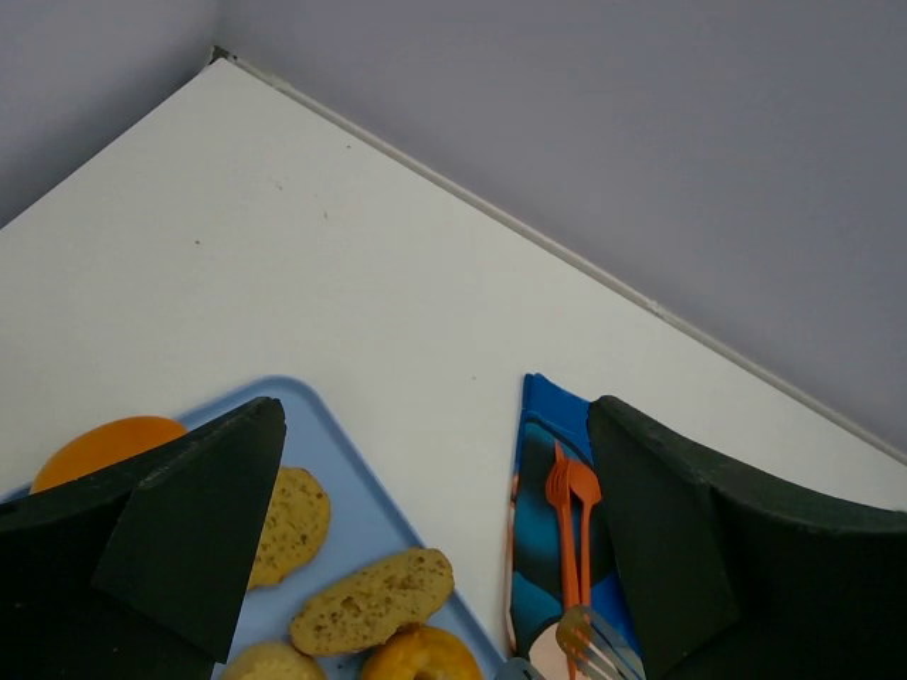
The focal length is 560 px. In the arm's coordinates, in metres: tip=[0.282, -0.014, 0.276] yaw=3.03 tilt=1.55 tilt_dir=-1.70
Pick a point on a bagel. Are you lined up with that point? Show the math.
Bagel: pixel (418, 655)
Going straight down, the gripper lands at: (252, 610)
Gap right in the picture ≈ 0.097 m
Gap up in the picture ≈ -0.022 m
Picture right, in the arm's axes = (cos(yaw), sin(yaw)) = (cos(3.03), sin(3.03)) = (-0.994, 0.111)
Picture up, in the arm's axes = (-sin(yaw), cos(yaw)) = (-0.111, -0.994)
Move = gap right * picture right + gap up * picture up = 0.097 * (-0.994, 0.111) + (-0.022) * (-0.111, -0.994) = (-0.094, 0.033) m
Goal = tip + move = (0.282, -0.014) + (-0.094, 0.033) = (0.188, 0.019) m
Length of the move = sqrt((-0.094)^2 + 0.033^2) = 0.100 m
Lined up (within 0.02 m)? 0.100 >= 0.02, so no
